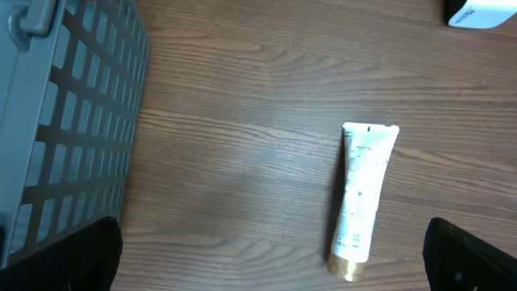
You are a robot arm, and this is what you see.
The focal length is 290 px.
1. What's the forward offset of the tube at (368, 138) from the fingertips along the tool axis? Give it in inches. Roughly is fine.
11
2. Is the tube at (368, 138) leftwards compared to the claw?
nope
